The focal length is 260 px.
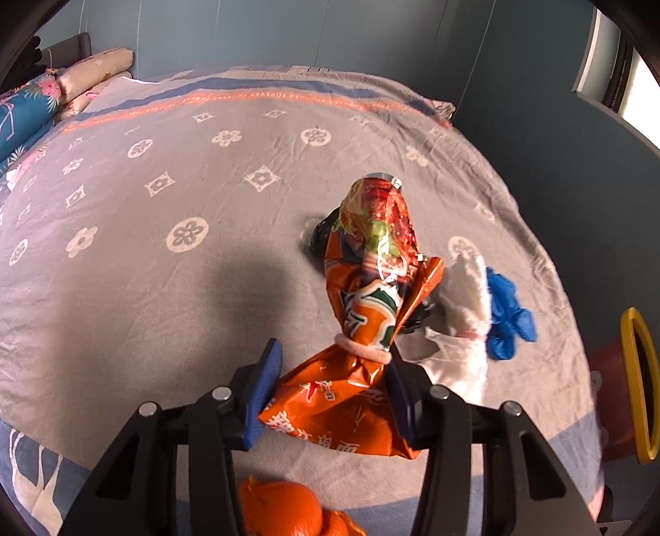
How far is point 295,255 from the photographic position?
0.733 feet

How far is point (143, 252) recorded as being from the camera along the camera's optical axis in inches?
7.83

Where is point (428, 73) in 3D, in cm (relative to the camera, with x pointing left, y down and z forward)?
(-56.0, -112.5, 107.8)

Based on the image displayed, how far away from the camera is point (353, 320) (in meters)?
0.10

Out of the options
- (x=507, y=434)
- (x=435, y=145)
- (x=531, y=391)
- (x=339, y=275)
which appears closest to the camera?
(x=507, y=434)

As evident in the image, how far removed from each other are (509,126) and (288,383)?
1256mm

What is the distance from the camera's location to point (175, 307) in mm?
173

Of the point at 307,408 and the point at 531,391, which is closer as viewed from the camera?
the point at 307,408

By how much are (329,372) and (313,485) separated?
9.0 centimetres

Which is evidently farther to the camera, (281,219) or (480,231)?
(480,231)

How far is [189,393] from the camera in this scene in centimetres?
13.6

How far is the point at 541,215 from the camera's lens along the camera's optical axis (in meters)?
0.65

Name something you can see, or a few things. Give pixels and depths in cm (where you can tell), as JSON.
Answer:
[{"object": "yellow-rimmed container", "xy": [641, 385]}, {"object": "crumpled orange snack bag", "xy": [371, 289], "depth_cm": 9.4}, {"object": "grey patterned bedspread", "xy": [162, 268], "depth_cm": 19.3}]

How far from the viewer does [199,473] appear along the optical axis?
3.9 centimetres

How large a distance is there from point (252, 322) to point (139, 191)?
0.778 ft

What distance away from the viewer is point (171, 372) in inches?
5.56

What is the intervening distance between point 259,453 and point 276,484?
2.8 cm

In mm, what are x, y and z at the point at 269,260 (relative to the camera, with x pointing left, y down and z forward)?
(51, -7, 216)
